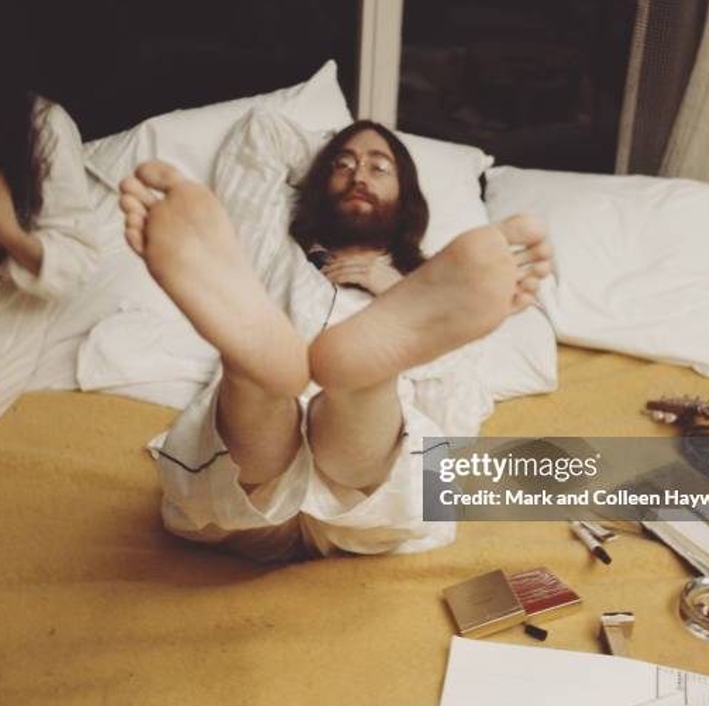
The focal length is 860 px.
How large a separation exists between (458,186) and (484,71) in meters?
0.55

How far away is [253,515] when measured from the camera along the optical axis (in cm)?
100

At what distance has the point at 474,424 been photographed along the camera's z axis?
57.7 inches

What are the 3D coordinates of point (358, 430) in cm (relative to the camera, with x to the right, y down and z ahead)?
(0, 9, 97)

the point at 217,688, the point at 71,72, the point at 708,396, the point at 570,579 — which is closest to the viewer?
the point at 217,688

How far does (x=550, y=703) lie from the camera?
980 mm

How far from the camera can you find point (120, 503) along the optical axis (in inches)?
50.5

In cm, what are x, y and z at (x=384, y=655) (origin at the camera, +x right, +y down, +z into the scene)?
(4, 36, 104)

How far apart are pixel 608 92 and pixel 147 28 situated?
4.02 ft

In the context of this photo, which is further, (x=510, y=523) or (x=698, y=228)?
(x=698, y=228)

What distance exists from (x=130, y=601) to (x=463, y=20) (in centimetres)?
184

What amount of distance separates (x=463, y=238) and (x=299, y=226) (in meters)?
0.84

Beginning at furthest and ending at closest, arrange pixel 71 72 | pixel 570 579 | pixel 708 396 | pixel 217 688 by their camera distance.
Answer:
pixel 71 72 > pixel 708 396 > pixel 570 579 > pixel 217 688

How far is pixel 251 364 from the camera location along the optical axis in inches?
34.9

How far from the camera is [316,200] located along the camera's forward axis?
1754 mm

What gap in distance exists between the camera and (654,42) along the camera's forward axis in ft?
7.08

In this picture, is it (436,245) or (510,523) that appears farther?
(436,245)

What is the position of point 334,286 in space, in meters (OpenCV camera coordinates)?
(-0.04, -0.12, 1.53)

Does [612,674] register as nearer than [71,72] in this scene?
Yes

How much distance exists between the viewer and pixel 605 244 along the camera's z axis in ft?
6.33

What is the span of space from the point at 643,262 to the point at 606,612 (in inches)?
39.8

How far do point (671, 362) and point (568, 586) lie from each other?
31.8 inches

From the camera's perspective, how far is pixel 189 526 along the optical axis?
1.13 m
